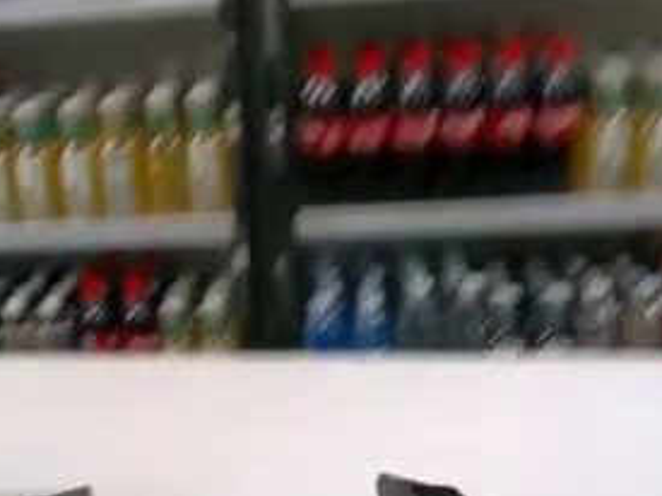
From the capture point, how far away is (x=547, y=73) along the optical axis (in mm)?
1295

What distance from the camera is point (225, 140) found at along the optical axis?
130.6 cm

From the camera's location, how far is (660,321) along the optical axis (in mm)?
1355

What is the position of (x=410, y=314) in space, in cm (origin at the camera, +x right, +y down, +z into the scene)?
(12.7, 11.2, 135.1)

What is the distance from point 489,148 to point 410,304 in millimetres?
276

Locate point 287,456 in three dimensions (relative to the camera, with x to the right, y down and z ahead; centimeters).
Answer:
(-2.6, 12.4, 46.7)

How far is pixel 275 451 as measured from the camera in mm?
472

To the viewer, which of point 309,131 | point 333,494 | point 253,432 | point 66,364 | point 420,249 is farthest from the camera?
point 420,249

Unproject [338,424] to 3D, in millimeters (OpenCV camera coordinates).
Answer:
(4, 112, 501)

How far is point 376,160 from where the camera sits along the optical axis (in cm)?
132.3

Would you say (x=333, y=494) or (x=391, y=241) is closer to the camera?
(x=333, y=494)

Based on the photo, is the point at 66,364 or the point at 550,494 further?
the point at 66,364

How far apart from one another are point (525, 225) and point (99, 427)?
0.945m

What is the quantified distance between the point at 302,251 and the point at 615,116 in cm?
52.0

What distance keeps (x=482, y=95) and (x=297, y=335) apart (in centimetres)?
47.7

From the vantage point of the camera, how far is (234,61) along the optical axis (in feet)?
3.828

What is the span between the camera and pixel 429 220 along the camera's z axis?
130.9 centimetres

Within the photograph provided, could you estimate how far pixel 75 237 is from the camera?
1.308 metres

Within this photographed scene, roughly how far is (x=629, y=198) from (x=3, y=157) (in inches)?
39.61

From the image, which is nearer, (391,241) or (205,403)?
(205,403)

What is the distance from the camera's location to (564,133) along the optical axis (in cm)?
130.8

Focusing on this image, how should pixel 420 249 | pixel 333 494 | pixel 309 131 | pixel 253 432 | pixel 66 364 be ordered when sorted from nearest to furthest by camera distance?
pixel 333 494, pixel 253 432, pixel 66 364, pixel 309 131, pixel 420 249

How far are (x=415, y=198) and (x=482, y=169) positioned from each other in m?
0.114
